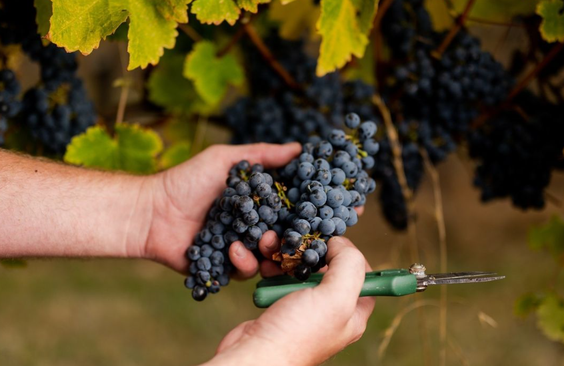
I'd like the distance from the camera to the green leaf at pixel column 116, row 149. Answer in millimeters. Reply in plain English. That's 799 millimeters.
Between the green leaf at pixel column 116, row 149 and the bunch of grapes at pixel column 287, row 207, how far is it? Answer in millimeters. Reply in plain English. Just about 243 millimeters.
Check which of point column 494, row 174 and the bunch of grapes at pixel column 287, row 207 is farther from the camera. Reply in plain English. Farther: point column 494, row 174
Can you tell how far the pruning shears at pixel column 371, row 283 is from the camera? Answer in millimeters. Reply in plain English. I'd say 590 millimeters.
Which of the two, point column 351, row 97 or point column 320, row 252, is further from the camera? Reply in plain English. The more distant is point column 351, row 97.
At what distance from the camera does point column 69, row 16 appear? Answer in millimeters. Reply in plain English. 623 millimeters or so.
